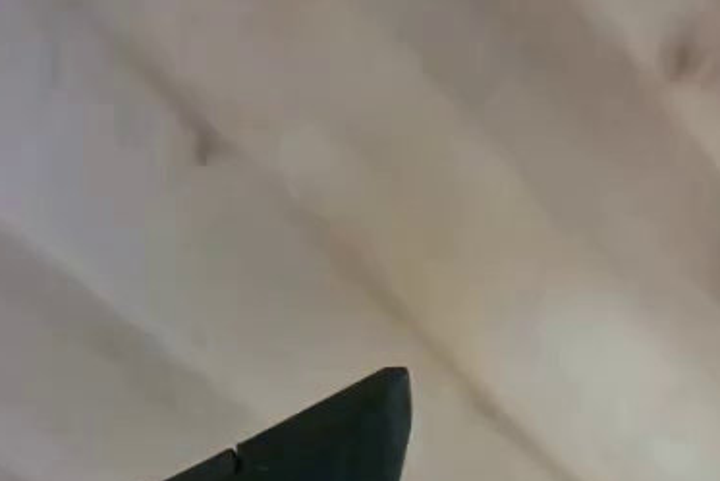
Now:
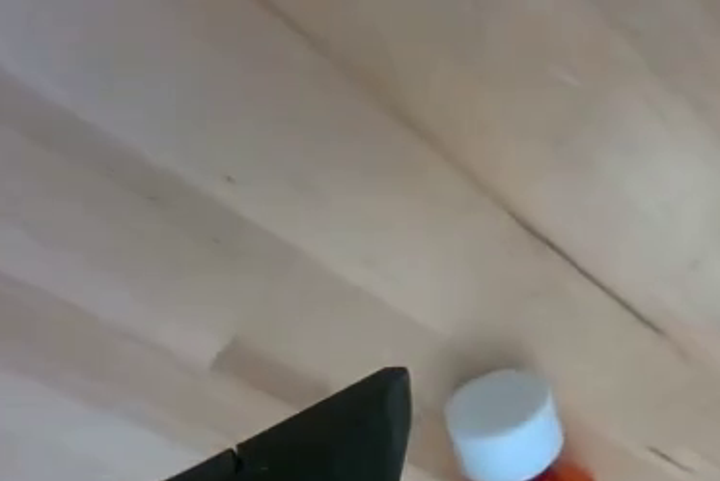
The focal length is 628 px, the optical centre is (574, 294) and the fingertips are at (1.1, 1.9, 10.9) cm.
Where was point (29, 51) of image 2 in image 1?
[32, 209]
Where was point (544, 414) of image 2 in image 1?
out of view
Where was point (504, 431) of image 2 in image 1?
out of view
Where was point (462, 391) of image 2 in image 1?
out of view
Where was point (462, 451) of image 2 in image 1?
out of view
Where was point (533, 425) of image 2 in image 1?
out of view
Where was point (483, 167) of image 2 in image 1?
[448, 341]
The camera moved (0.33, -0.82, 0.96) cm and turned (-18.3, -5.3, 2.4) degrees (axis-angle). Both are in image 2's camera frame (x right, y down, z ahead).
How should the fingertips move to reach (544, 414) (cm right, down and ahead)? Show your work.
In image 1: out of view, so can't triangulate
Depth by eye ≈ 17.0 cm
Right of the camera = (x - centre x) · depth / focal length = (544 - 574) · 17.0 / 628 = -0.8 cm
Down from the camera = (y - centre y) · depth / focal length = (414 - 294) · 17.0 / 628 = 3.2 cm
Offset = (right, down, depth) - fingertips = (-0.8, 3.2, 17.0) - (1.1, 1.9, 10.9) = (-1.9, 1.3, 6.1) cm
Would closing now pinch that exact spot? no
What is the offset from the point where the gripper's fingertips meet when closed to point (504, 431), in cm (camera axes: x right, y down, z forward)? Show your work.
In image 1: out of view, so can't triangulate
Depth by eye ≈ 16.6 cm
Right of the camera = (x - centre x) · depth / focal length = (504 - 574) · 16.6 / 628 = -1.9 cm
Down from the camera = (y - centre y) · depth / focal length = (431 - 294) · 16.6 / 628 = 3.6 cm
Offset = (right, down, depth) - fingertips = (-1.9, 3.6, 16.6) - (1.1, 1.9, 10.9) = (-3.0, 1.7, 5.7) cm
Would closing now pinch that exact spot? no
